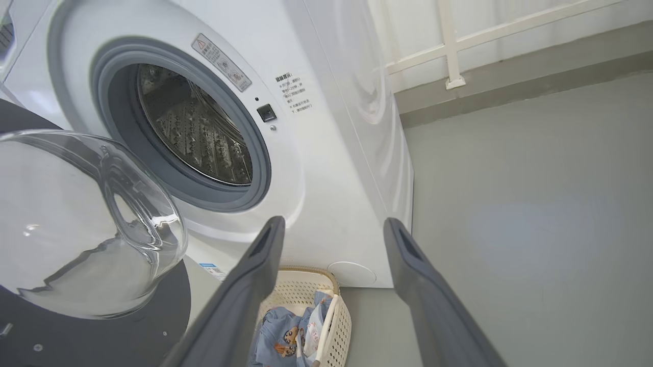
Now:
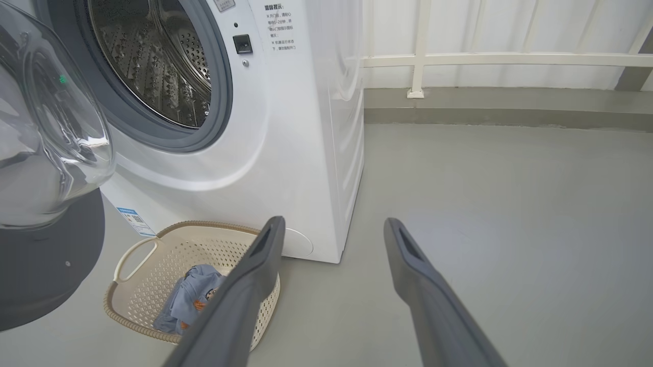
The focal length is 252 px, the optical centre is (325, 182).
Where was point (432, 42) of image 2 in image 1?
[460, 24]
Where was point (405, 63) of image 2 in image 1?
[436, 55]
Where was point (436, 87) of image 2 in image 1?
[477, 68]
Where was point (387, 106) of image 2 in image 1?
[427, 104]
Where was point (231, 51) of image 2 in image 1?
[258, 121]
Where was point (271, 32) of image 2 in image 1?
[287, 99]
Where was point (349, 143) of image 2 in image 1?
[392, 164]
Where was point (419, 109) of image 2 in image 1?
[463, 98]
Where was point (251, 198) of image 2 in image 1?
[307, 239]
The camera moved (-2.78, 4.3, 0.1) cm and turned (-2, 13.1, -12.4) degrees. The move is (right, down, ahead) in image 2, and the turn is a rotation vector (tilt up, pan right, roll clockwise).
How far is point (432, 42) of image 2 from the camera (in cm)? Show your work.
In image 1: (460, 24)
Lens distortion: small
With the camera's turn undone = (460, 24) rotated by (2, -13.1, 12.4) degrees = (423, 53)
Disparity in y = 53 - 42 = 11 px
Pixels from centre = 53 - 182 = -129 px
Depth = (focal length * move down - pixels from centre * move ahead) / disparity = (252 * 4.3 - (-129) * 0.1) / 11 = (1083.6 - (-12.9)) / 11 = 1096.5 / 11 = 99.7 cm
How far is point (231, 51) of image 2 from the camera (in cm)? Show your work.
In image 1: (258, 121)
Lens distortion: small
With the camera's turn undone = (258, 121) rotated by (2, -13.1, 12.4) degrees = (208, 85)
Disparity in y = 85 - 51 = 34 px
Pixels from centre = 85 - 182 = -97 px
Depth = (focal length * move down - pixels from centre * move ahead) / disparity = (252 * 4.3 - (-97) * 0.1) / 34 = (1083.6 - (-9.7)) / 34 = 1093.3 / 34 = 32.2 cm
